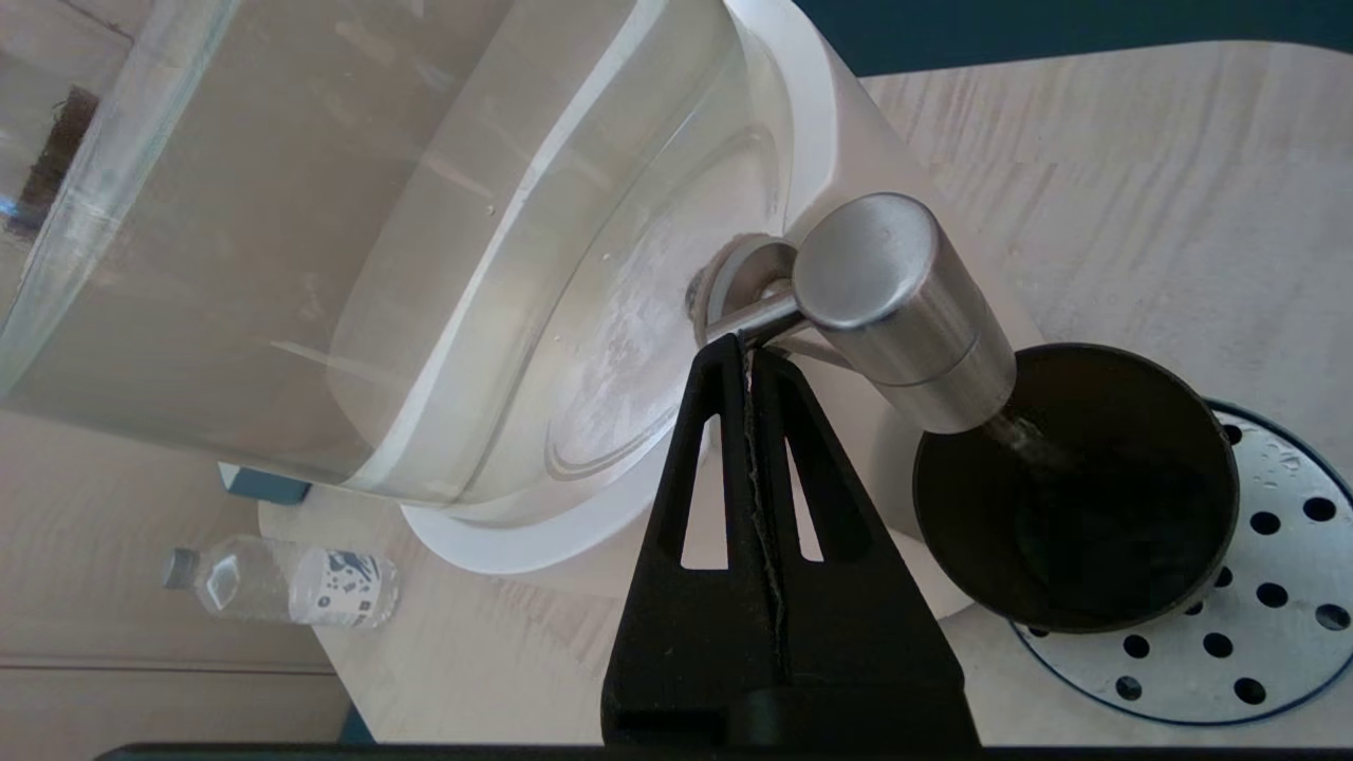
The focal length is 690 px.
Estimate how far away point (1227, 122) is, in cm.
32.4
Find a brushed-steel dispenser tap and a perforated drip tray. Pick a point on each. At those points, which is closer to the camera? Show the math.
Brushed-steel dispenser tap: pixel (899, 307), depth ≈ 9.9 cm
Perforated drip tray: pixel (1268, 591), depth ≈ 22.5 cm
Compare the depths: 9.9 < 22.5
Answer: brushed-steel dispenser tap
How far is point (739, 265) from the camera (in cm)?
14.0
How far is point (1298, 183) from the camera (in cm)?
29.7
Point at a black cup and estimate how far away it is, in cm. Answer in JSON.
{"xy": [1077, 487], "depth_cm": 18.1}
